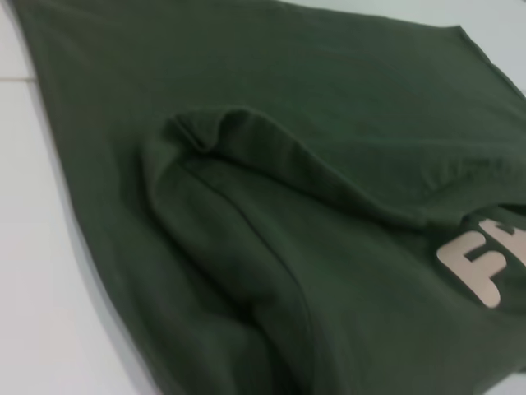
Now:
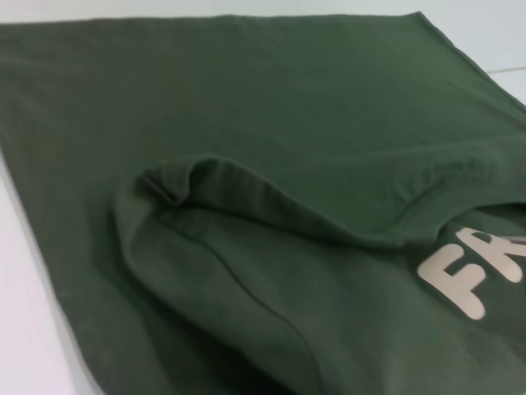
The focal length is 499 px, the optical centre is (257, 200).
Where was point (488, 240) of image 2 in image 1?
[511, 232]
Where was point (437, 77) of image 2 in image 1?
[472, 85]
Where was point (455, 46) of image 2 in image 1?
[492, 63]
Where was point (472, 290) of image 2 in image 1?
[491, 278]
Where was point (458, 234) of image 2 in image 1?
[481, 224]
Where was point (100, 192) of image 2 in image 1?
[130, 135]
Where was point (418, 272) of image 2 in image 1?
[437, 255]
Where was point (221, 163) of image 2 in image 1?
[252, 116]
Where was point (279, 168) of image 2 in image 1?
[306, 142]
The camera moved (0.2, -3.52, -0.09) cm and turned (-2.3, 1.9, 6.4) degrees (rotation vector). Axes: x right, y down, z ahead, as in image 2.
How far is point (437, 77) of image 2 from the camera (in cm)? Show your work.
Same point in image 1: (472, 85)
Lens distortion: small
Without the rotation = (472, 85) rotated by (2.3, -1.9, -6.4) degrees = (440, 43)
Disparity in y = 43 - 77 = -34 px
Pixels from centre = 43 - 200 = -157 px
Depth = (focal length · move down - pixels from centre · move ahead) / disparity = (499 · (-3.52) - (-157) · (-0.09)) / (-34) = (-1756.48 - 14.13) / (-34) = -1770.61 / (-34) = 52.1 cm
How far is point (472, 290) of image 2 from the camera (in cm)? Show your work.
Same point in image 1: (491, 278)
Lens distortion: small
Without the rotation = (491, 278) rotated by (2.3, -1.9, -6.4) degrees = (476, 232)
Disparity in y = 232 - 290 = -58 px
Pixels from centre = 232 - 200 = 32 px
Depth = (focal length · move down - pixels from centre · move ahead) / disparity = (499 · (-3.52) - 32 · (-0.09)) / (-58) = (-1756.48 - (-2.88)) / (-58) = -1753.6 / (-58) = 30.2 cm
